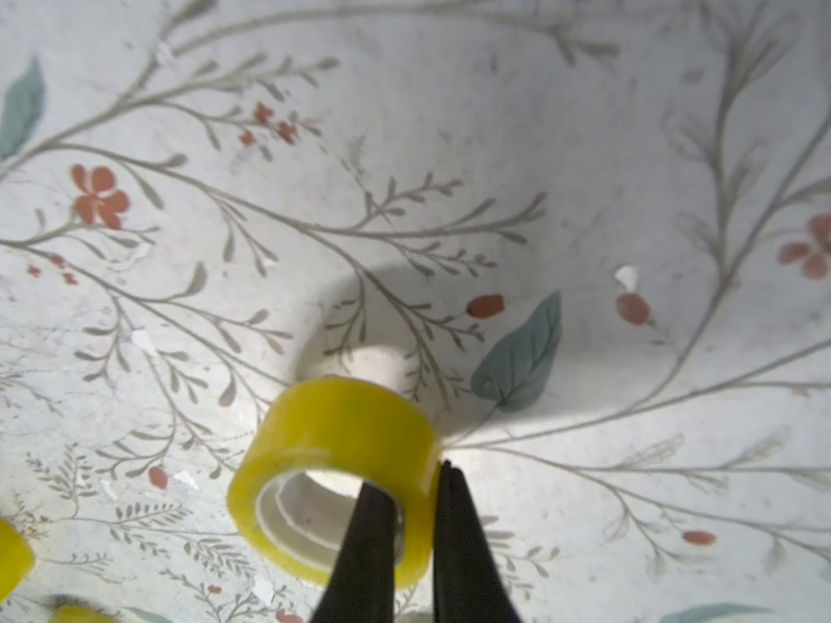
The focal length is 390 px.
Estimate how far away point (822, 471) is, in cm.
9.4
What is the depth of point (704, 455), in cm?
9.7
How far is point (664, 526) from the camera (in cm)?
10.9
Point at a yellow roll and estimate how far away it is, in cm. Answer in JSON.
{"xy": [337, 424], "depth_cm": 8.5}
